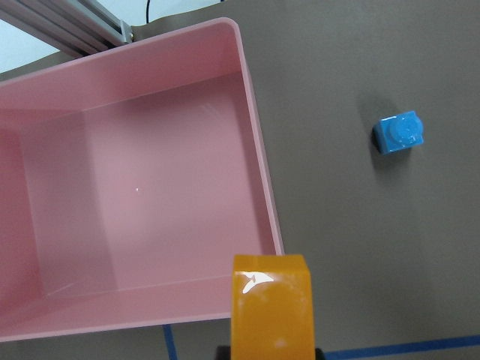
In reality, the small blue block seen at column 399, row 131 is 3 cm wide.
